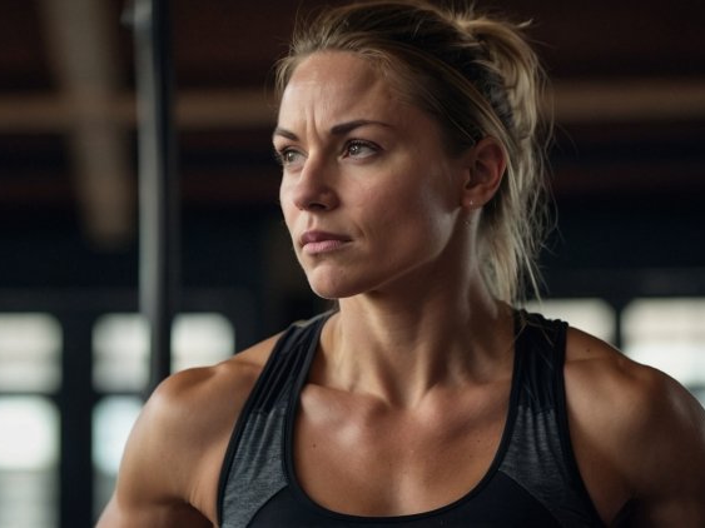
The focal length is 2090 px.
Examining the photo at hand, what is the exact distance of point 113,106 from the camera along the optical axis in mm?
11319

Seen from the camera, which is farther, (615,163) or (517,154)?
(615,163)

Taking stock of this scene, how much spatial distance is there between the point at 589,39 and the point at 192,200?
345cm

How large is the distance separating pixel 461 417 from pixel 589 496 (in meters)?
0.19

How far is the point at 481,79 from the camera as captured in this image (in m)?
2.37

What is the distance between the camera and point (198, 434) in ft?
7.47

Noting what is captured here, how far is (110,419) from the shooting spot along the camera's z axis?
13.2 metres

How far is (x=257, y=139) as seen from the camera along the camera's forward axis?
12743mm

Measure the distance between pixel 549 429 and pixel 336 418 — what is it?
0.86 ft

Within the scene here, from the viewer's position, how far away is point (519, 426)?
2.18 m

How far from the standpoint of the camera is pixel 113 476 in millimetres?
13416

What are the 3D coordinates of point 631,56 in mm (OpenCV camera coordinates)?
(1524, -1131, 11409)

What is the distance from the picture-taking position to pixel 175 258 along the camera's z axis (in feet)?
9.18

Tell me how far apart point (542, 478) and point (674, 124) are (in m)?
10.6

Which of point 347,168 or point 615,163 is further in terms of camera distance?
point 615,163

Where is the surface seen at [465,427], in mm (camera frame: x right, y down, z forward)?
(121, 176, 2247)

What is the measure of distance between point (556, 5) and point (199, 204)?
11.9 feet

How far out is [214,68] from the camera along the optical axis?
37.5 ft

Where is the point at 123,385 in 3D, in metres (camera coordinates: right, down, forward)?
(-1.45, 0.77, 13.24)

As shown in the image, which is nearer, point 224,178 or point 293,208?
point 293,208

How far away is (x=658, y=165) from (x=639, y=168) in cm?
12
